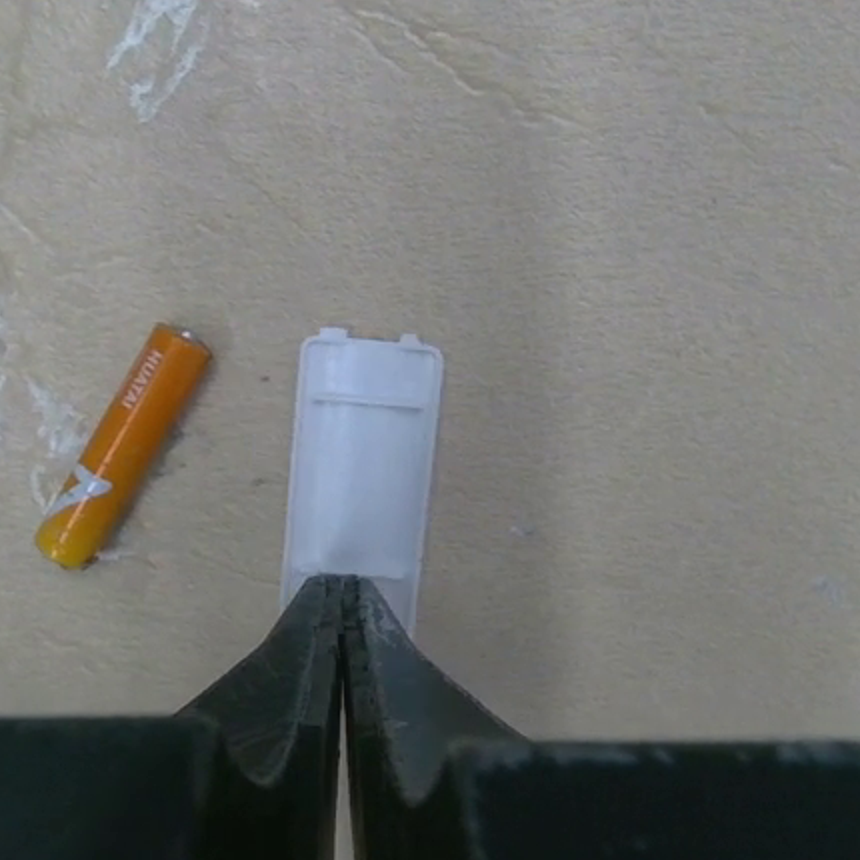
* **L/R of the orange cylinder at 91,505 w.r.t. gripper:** left
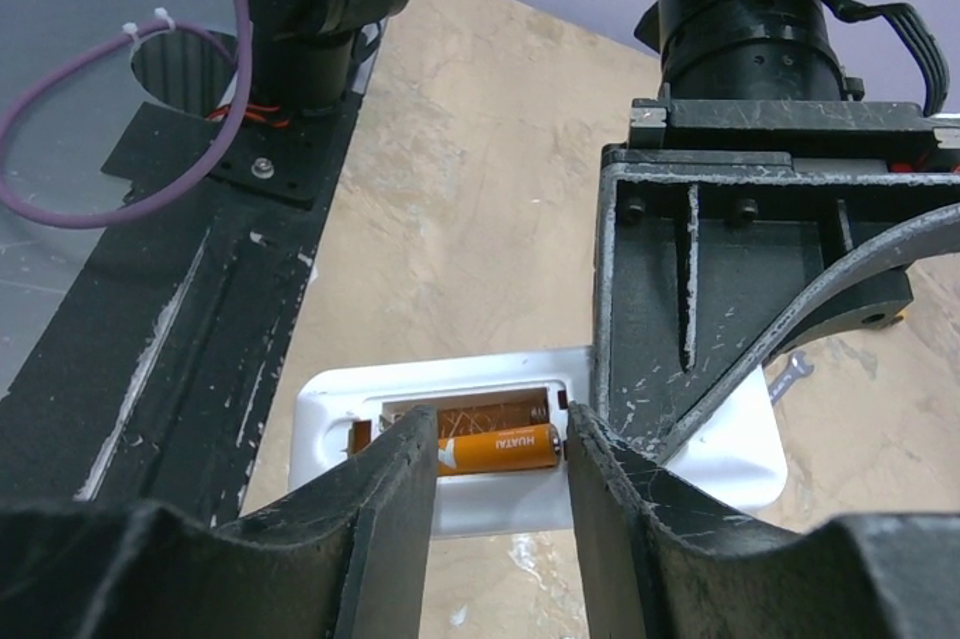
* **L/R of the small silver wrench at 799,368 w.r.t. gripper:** right
